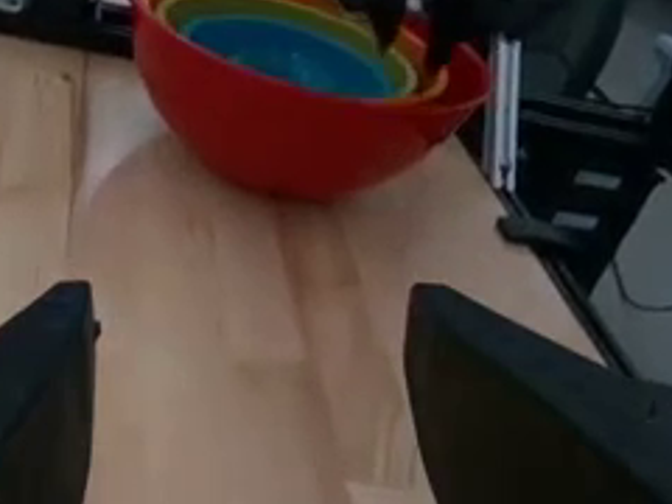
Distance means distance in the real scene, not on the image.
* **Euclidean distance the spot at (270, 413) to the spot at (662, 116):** 0.626 metres
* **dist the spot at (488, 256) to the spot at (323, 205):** 0.121 metres
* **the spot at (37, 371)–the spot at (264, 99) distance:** 0.456 metres
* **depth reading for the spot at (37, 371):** 0.077 metres
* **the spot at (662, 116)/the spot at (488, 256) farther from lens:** the spot at (662, 116)
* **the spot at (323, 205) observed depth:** 0.641 metres
